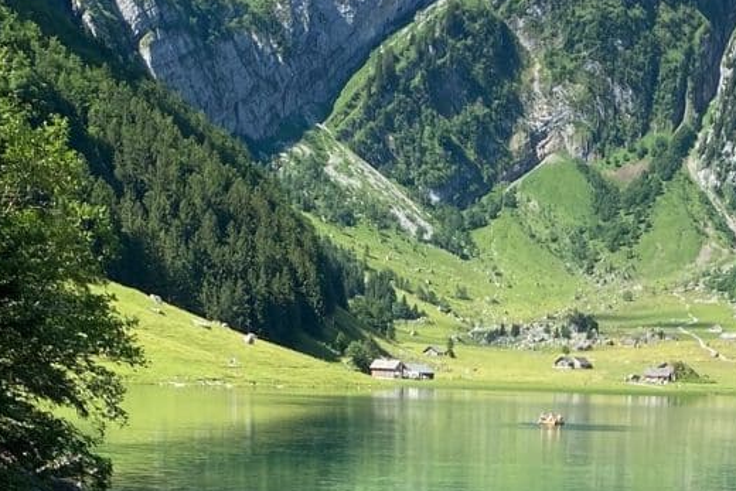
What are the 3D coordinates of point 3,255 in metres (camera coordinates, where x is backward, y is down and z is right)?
(-36.60, 0.27, -11.64)

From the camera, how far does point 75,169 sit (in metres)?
63.6

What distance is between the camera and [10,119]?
59.2 metres

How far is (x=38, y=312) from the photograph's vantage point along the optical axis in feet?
125

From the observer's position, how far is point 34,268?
3780 centimetres

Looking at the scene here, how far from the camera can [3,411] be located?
34.2 meters

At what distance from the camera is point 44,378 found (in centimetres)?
4229

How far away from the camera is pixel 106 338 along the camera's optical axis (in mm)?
46703

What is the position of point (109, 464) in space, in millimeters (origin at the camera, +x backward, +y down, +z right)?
(-43859, 8494, -9881)

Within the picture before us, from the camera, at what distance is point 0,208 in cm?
4807

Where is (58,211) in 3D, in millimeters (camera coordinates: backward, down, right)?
(-61404, -1932, -16682)

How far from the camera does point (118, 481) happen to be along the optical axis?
79.5 m
